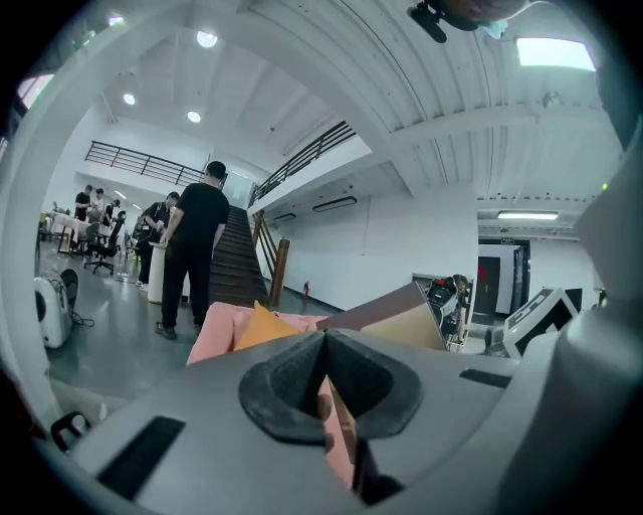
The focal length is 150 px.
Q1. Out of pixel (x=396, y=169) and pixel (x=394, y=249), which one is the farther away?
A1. Looks like pixel (x=394, y=249).

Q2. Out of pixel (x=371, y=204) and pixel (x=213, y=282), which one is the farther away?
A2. Looks like pixel (x=371, y=204).

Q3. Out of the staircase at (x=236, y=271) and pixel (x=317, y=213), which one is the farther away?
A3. Looks like pixel (x=317, y=213).

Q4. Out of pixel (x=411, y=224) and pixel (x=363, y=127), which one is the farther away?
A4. Looks like pixel (x=411, y=224).

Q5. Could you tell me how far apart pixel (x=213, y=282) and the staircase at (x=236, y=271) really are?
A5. Roughly 0.61 metres.

